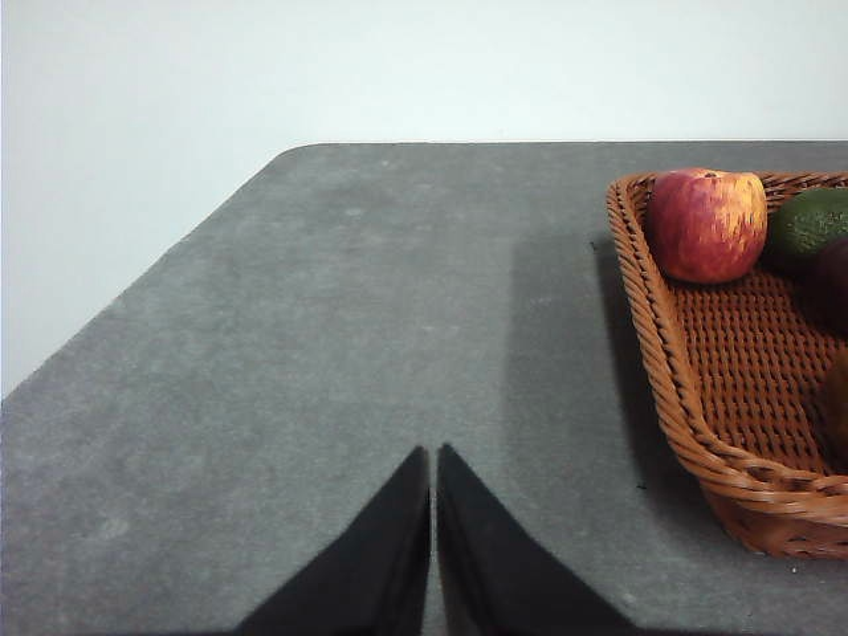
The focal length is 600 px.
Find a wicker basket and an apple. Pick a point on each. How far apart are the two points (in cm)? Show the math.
Wicker basket: pixel (737, 358), depth: about 32.1 cm
Apple: pixel (705, 219), depth: about 35.0 cm
Difference across the image: about 7.9 cm
Depth difference = 35.0 - 32.1 = 2.9 cm
Straight-line distance = sqrt(difference across the image^2 + depth difference^2) = sqrt(7.9^2 + 2.9^2) = 8.4 cm
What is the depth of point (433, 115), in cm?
70.2
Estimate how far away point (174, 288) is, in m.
0.434
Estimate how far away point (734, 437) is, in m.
0.274
